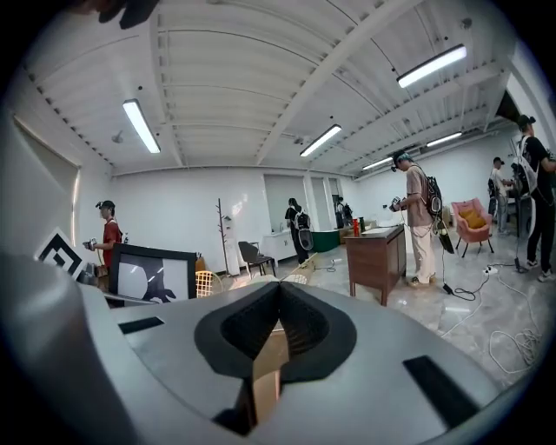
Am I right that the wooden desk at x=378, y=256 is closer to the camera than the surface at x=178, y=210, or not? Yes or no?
yes
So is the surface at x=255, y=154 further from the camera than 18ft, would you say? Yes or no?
no
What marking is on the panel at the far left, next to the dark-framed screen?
It has a black and white square marker pattern, turned like a diamond.
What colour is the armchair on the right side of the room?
The armchair is pink.
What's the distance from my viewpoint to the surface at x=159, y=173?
It's 8.6ft away.
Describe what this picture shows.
A wide-angle view over a grey gripper shows a white room where several people wearing headgear and backpacks stand working among desks, chairs and loose cables.
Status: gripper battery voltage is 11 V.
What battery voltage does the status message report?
The reported gripper battery voltage is 11 V.
